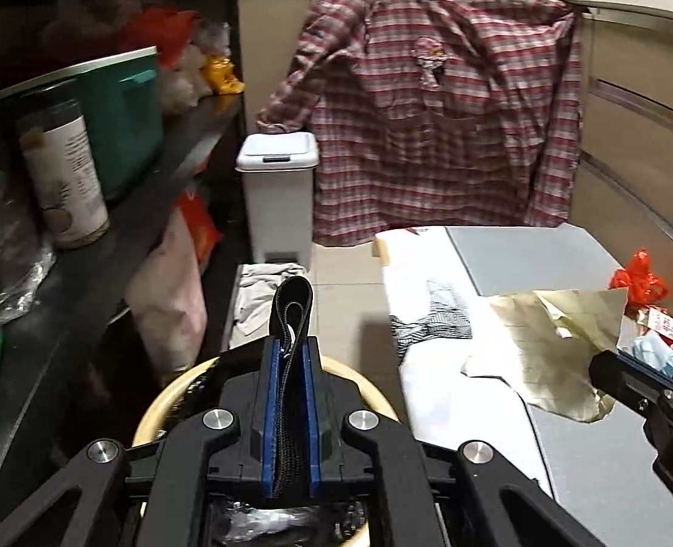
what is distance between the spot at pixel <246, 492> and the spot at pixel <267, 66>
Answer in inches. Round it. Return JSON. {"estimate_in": 41}
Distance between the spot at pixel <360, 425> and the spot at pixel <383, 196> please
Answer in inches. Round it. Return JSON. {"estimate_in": 44}
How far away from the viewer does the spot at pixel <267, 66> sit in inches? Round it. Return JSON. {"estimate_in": 35}
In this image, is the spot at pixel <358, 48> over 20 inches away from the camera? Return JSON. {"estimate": true}
